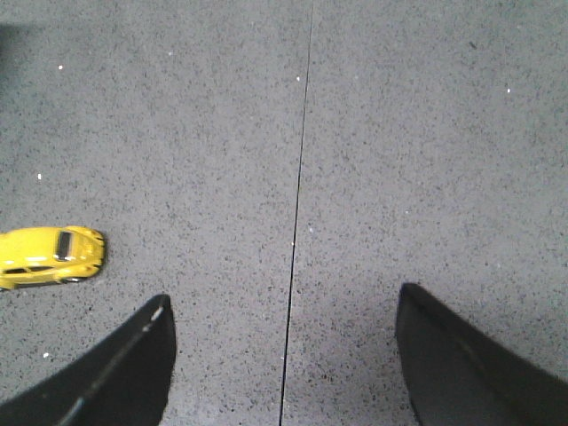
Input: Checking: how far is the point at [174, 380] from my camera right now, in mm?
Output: Approx. 334mm.
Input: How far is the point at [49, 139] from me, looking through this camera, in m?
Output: Approx. 0.447m.
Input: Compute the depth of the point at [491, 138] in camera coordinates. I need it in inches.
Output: Approx. 15.7in.
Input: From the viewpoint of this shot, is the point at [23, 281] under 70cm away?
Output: Yes.
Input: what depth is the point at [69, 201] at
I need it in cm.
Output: Approx. 41.4cm.
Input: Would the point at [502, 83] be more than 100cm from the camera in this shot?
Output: No.
